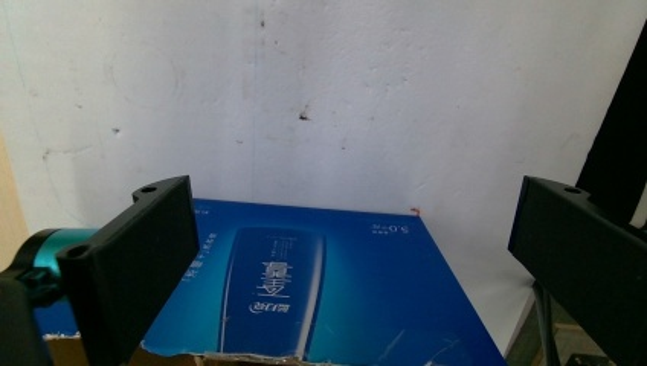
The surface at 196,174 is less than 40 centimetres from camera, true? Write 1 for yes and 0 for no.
1
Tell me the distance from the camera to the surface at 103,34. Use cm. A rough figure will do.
roughly 24 centimetres
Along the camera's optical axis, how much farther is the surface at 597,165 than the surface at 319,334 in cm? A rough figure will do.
roughly 13 centimetres
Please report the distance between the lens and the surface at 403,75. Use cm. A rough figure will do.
roughly 26 centimetres
